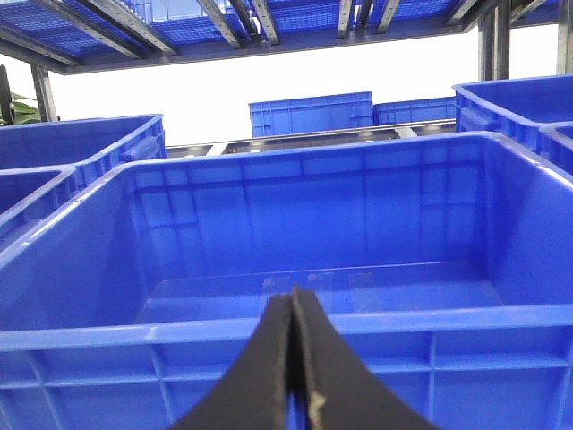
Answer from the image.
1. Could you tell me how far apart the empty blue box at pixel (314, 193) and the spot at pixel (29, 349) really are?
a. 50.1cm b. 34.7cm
b.
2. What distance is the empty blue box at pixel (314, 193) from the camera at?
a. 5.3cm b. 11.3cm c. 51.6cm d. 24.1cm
c.
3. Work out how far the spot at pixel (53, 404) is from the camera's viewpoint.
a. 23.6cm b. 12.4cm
a.
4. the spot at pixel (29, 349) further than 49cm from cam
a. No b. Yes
a.
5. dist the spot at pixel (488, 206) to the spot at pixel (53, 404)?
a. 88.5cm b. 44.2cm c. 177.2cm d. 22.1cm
b.
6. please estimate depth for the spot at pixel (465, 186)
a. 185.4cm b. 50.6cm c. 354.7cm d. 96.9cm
b.
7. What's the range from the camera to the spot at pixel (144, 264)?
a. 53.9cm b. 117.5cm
a.
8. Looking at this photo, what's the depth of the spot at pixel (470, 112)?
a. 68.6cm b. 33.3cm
a.
